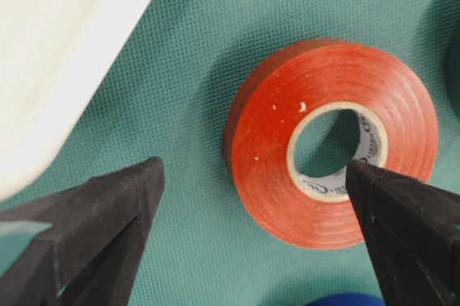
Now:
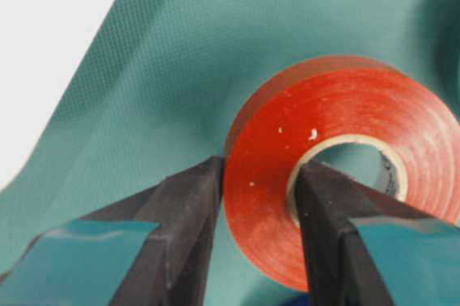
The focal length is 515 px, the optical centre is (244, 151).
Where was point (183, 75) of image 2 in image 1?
[203, 76]
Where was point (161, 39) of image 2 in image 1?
[184, 40]
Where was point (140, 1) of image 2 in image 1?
[166, 3]
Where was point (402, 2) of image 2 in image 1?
[411, 11]
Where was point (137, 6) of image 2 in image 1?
[163, 8]
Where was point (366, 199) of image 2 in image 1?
on the gripper
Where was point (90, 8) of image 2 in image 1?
[131, 1]
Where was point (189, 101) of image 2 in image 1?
[208, 101]
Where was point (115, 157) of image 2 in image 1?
[134, 155]
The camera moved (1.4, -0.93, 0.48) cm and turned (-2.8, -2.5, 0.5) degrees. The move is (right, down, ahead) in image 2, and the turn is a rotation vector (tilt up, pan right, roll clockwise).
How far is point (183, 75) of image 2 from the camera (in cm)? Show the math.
In image 1: (203, 76)
Lens distortion: small
Corrected for the turn = (203, 76) rotated by (2.8, 2.5, -0.5) degrees = (225, 51)
Shift in x = 225 − 183 = 42 px
Pixels from centre = 225 − 244 = -19 px
Depth = (focal length × move right − pixels from centre × move ahead) ÷ shift = (515 × 1.4 − (-19) × 0.48) ÷ 42 = (721 − (-9.12)) ÷ 42 = 730.12 ÷ 42 = 17.4 cm
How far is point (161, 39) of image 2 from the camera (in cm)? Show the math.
In image 1: (184, 40)
Lens distortion: small
Corrected for the turn = (184, 40) rotated by (2.8, 2.5, -0.5) degrees = (205, 14)
Shift in x = 205 − 161 = 44 px
Pixels from centre = 205 − 244 = -39 px
Depth = (focal length × move right − pixels from centre × move ahead) ÷ shift = (515 × 1.4 − (-39) × 0.48) ÷ 44 = (721 − (-18.72)) ÷ 44 = 739.72 ÷ 44 = 16.8 cm
